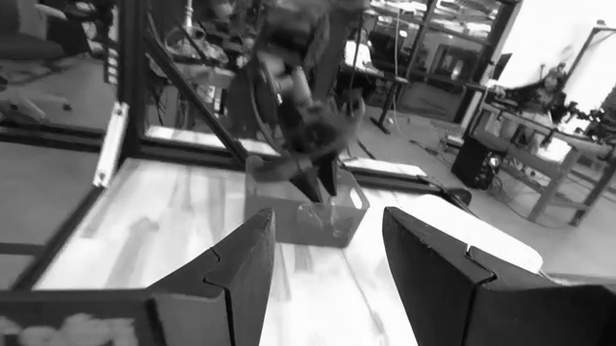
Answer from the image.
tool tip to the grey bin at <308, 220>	36.7 cm.
